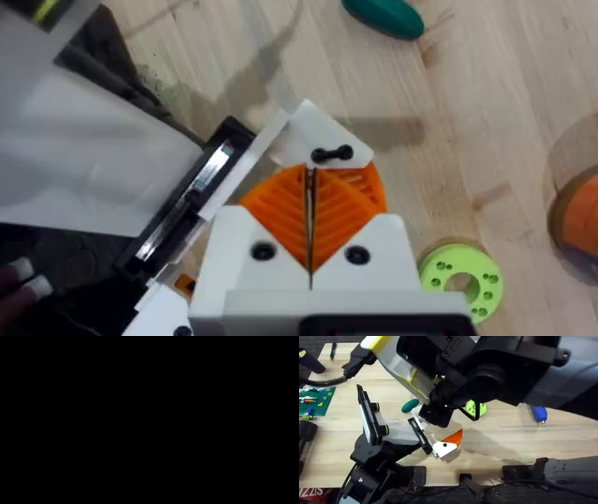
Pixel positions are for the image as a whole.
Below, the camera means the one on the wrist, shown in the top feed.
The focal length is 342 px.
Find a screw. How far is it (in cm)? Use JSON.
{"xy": [332, 154], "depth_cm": 18.4}
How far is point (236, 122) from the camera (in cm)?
17.6
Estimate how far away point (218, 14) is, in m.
0.357
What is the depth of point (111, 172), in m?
0.145
